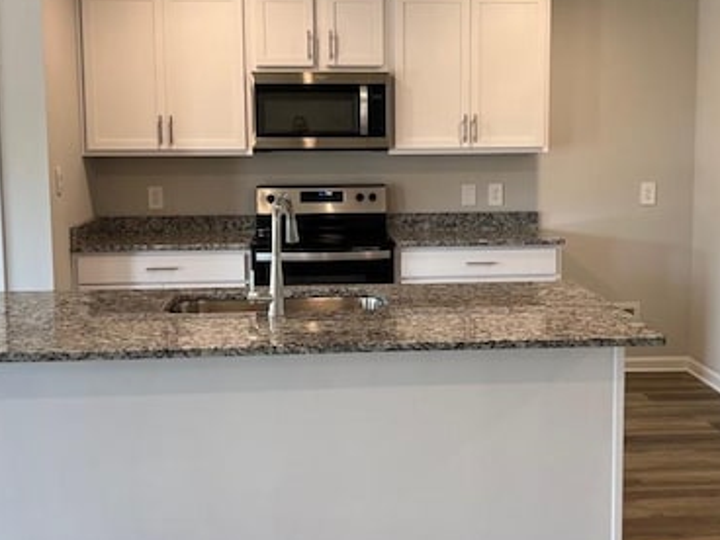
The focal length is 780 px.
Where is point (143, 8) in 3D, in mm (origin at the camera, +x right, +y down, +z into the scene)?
(-1126, -1367, 4063)

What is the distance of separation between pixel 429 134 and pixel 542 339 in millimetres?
2302

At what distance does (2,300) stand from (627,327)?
6.78 feet

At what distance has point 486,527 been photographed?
2421 millimetres

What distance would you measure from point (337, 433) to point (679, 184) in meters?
3.16

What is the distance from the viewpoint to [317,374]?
7.64ft

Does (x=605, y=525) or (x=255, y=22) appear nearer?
(x=605, y=525)

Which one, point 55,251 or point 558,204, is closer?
point 55,251

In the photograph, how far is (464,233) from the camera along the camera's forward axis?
458 cm

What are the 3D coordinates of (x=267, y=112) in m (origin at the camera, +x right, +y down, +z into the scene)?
(-0.49, -0.84, 4.13)

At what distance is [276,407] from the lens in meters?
2.34

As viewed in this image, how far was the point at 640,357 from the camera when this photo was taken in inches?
186

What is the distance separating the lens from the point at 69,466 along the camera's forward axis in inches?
92.3

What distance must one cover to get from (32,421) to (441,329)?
120 cm

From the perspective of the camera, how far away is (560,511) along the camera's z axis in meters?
2.42

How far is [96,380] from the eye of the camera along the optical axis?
2308mm

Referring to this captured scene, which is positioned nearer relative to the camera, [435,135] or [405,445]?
[405,445]

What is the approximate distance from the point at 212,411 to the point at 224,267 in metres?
1.86

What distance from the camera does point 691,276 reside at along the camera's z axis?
4616mm

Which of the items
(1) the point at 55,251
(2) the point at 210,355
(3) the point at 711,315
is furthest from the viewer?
(3) the point at 711,315

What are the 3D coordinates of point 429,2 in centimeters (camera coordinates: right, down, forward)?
(37, -144, 410)

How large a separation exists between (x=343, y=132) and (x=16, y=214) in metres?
1.64

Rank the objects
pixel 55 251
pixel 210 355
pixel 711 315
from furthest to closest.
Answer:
1. pixel 711 315
2. pixel 55 251
3. pixel 210 355
